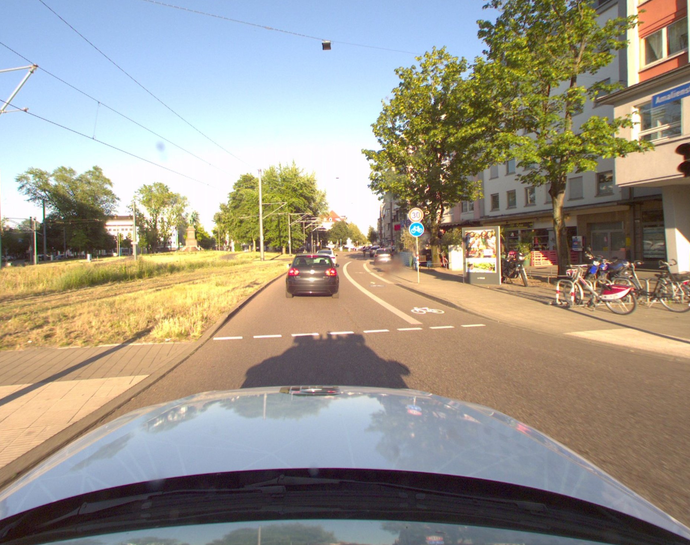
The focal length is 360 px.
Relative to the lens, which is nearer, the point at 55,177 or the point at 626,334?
the point at 626,334

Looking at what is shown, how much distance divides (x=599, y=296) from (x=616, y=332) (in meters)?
2.39

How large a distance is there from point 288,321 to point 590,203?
86.5 ft

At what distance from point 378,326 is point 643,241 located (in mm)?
23637

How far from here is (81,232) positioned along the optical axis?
7230 cm

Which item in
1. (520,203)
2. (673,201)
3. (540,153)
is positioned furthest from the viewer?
(520,203)

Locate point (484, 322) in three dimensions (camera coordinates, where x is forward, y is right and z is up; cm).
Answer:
(823, 290, -103)

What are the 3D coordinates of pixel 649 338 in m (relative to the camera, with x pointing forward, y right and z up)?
(6.86, 5.10, -1.07)

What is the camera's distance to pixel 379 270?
27335mm

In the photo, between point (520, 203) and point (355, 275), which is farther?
point (520, 203)

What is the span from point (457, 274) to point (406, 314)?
1284 centimetres

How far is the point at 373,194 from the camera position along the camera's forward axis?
28.0 meters

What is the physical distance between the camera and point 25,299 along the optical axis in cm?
1161

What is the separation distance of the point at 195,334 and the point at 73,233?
3037 inches

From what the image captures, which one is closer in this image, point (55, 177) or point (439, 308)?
point (439, 308)

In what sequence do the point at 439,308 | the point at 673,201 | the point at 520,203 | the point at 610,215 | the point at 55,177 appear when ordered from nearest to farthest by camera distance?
the point at 439,308, the point at 673,201, the point at 610,215, the point at 520,203, the point at 55,177

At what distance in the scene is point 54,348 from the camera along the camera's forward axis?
5.39 meters

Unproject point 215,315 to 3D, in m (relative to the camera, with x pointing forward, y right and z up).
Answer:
(8.03, -2.98, -0.96)

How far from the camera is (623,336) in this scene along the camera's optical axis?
23.0 feet

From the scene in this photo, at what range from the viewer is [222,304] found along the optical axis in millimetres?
9507

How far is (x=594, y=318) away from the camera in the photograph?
8.59 m

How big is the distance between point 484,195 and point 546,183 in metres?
22.1

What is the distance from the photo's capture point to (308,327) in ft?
24.2
